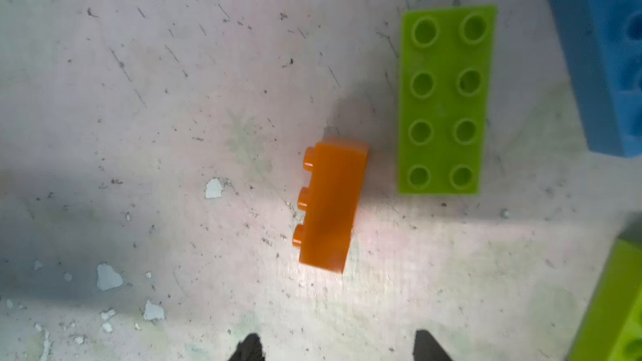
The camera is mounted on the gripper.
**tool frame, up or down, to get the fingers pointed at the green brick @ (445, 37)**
up

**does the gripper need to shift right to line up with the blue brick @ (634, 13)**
yes

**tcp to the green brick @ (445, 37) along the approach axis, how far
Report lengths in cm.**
around 4.8 cm

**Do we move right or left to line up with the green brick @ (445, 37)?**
right

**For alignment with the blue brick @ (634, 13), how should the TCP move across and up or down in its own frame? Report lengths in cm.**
right 9.5 cm, up 9.5 cm

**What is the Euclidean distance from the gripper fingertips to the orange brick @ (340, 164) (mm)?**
around 61 mm

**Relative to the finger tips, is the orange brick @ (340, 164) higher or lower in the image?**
higher

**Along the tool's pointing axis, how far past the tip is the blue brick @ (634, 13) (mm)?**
around 38 mm

